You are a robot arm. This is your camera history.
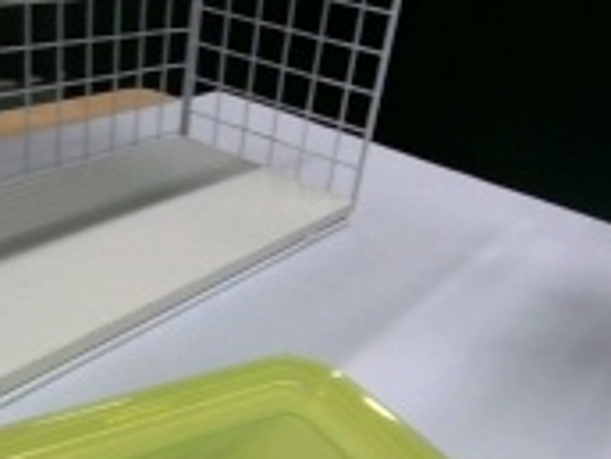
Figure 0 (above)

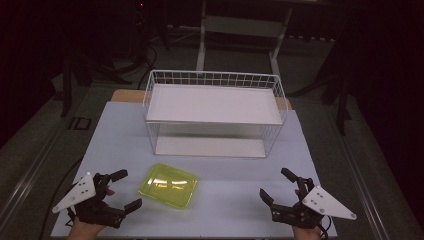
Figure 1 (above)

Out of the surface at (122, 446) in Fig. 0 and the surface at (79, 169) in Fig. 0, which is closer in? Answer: the surface at (122, 446) in Fig. 0
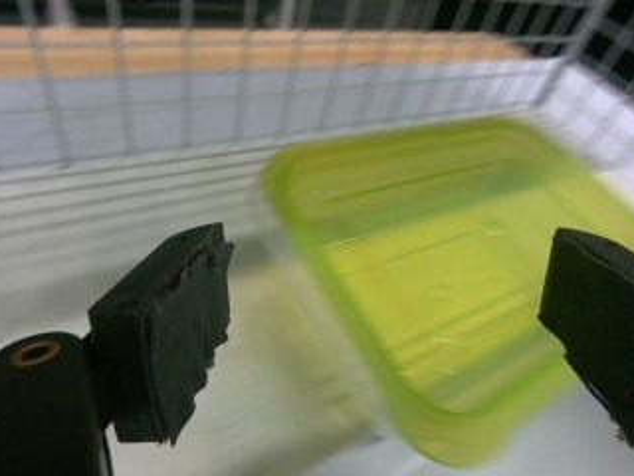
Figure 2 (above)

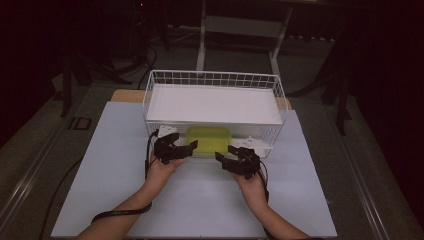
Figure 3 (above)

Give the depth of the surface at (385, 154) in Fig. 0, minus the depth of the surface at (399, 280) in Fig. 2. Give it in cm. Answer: 50.8 cm
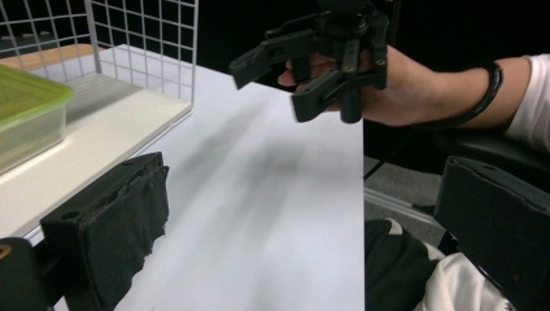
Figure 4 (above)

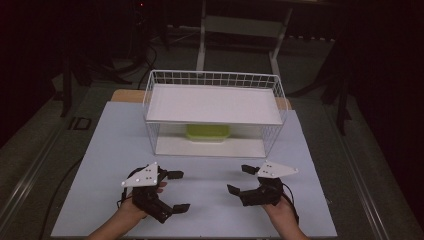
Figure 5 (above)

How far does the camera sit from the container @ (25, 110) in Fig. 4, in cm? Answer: 22.1 cm
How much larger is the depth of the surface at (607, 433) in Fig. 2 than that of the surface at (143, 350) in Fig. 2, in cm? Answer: 11.2 cm
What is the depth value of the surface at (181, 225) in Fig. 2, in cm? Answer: 18.3 cm
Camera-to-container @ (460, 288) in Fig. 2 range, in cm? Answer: 19.3 cm
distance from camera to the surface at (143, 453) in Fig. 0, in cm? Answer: 28.6 cm
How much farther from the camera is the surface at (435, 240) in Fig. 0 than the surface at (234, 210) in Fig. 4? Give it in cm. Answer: 27.1 cm
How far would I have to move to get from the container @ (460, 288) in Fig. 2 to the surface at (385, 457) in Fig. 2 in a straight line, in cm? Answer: 8.1 cm
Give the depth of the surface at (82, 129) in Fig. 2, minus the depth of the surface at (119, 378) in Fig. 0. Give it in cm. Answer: -11.5 cm
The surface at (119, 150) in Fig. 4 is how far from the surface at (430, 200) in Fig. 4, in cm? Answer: 133.1 cm
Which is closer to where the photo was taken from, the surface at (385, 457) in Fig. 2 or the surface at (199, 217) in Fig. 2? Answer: the surface at (385, 457) in Fig. 2
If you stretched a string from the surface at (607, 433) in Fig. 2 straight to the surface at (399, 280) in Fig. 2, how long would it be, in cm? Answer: 11.1 cm
